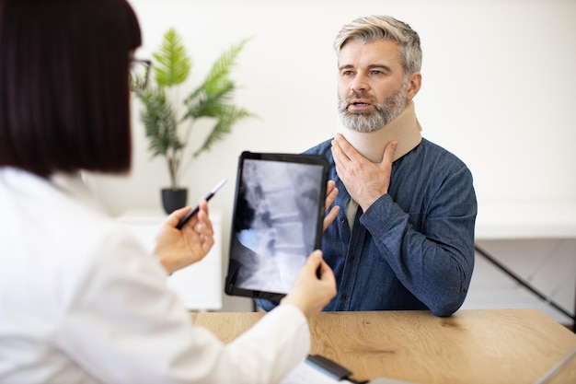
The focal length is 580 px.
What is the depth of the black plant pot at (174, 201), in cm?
317.0
